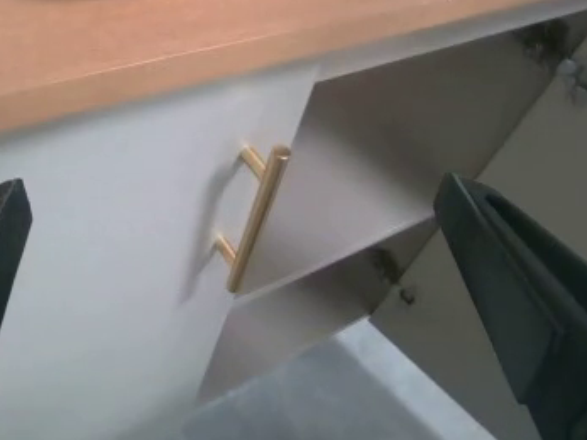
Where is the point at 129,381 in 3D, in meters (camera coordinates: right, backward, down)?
(-0.161, -0.524, 0.159)

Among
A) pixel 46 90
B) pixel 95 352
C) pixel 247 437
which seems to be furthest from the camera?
pixel 247 437

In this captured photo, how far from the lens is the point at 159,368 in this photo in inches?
21.44

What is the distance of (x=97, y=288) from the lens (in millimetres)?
347

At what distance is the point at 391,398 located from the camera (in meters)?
1.043

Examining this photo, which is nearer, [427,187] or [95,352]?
[95,352]

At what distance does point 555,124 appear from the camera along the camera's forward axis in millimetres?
660

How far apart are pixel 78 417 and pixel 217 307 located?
0.585 ft

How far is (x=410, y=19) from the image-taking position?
0.313 metres

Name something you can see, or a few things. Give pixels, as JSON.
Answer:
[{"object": "brass handle", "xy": [257, 215]}]

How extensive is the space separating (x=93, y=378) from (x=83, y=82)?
0.338 metres

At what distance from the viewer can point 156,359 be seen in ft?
1.716

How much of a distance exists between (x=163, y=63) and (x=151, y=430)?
0.634 m

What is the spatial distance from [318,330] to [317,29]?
74.5 centimetres

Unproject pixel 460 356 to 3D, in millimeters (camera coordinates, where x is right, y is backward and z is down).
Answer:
(250, -904, 209)

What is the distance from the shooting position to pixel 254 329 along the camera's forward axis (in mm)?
911

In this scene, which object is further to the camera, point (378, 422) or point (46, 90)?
point (378, 422)

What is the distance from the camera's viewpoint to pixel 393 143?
0.823 m
